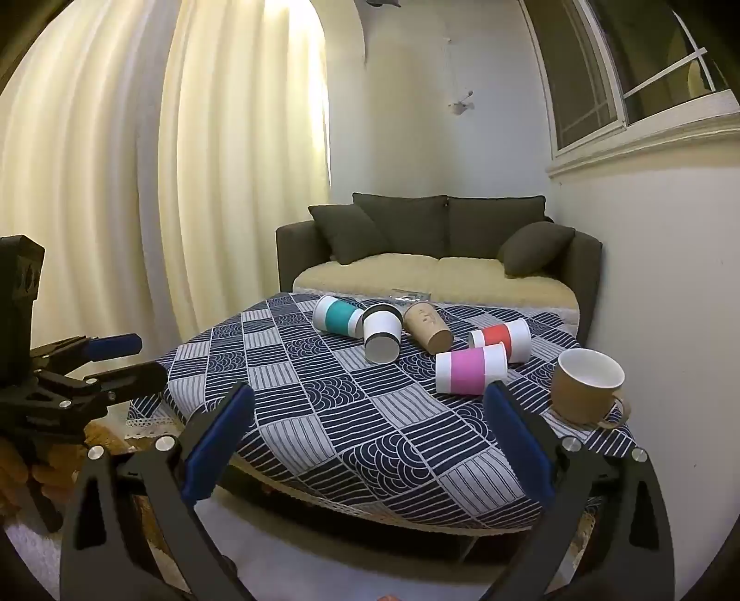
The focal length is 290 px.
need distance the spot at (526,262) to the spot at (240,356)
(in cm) 101.7
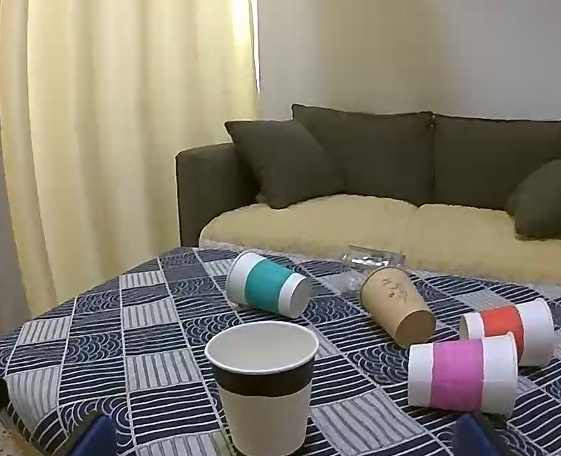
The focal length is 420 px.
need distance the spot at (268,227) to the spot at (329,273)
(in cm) 46.9
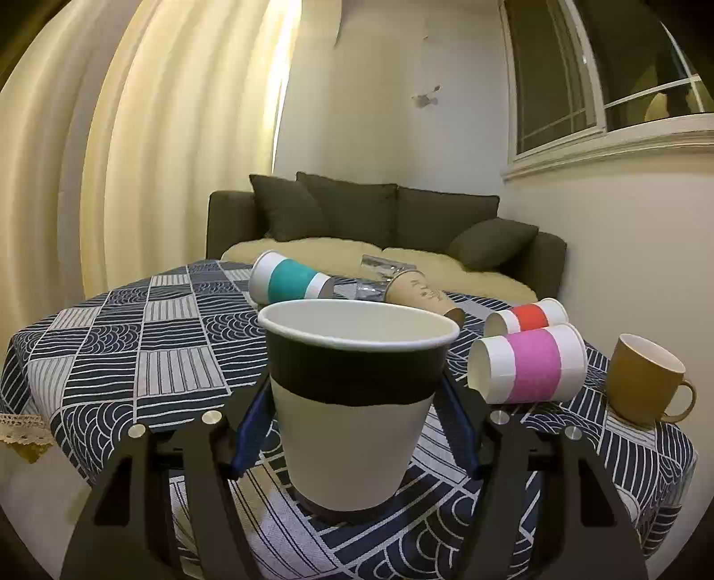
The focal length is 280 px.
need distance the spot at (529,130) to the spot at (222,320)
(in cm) 152.5
